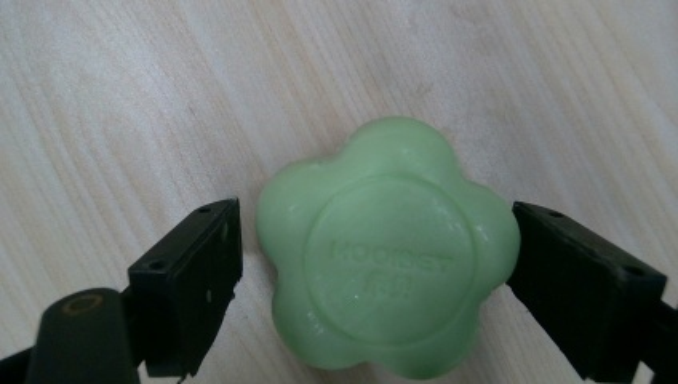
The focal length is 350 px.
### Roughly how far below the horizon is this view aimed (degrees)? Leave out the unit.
85

